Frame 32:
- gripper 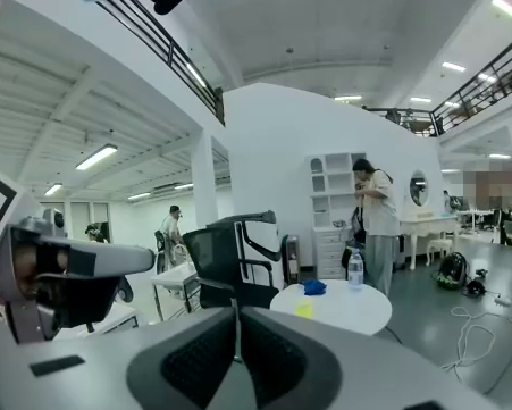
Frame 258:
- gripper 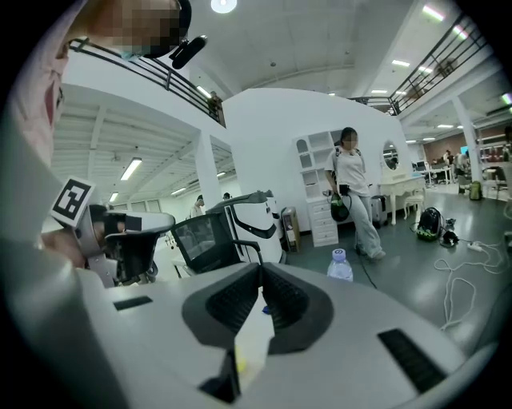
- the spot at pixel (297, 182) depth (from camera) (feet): 7
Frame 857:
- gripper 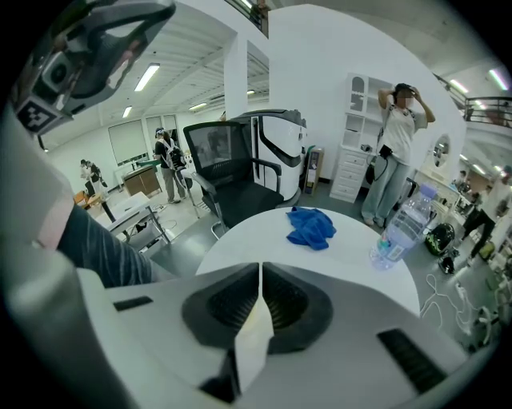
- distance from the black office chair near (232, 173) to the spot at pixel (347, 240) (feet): 3
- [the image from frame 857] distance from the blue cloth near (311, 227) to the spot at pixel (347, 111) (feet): 7
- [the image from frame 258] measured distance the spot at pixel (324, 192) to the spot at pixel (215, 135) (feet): 7
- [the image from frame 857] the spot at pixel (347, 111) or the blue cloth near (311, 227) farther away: spot at pixel (347, 111)
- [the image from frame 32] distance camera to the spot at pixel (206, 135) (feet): 8
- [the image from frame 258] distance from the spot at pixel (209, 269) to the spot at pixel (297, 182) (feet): 7
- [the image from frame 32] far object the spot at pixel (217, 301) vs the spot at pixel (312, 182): spot at pixel (312, 182)
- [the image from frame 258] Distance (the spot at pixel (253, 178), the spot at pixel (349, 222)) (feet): 7
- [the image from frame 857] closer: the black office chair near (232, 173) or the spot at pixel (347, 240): spot at pixel (347, 240)
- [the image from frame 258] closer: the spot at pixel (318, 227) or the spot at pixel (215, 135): spot at pixel (318, 227)
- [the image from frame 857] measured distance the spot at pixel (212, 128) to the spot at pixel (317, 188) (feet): 6
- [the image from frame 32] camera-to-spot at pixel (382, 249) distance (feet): 5
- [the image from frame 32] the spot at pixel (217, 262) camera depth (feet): 4
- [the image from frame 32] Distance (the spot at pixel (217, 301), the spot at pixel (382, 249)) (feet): 6
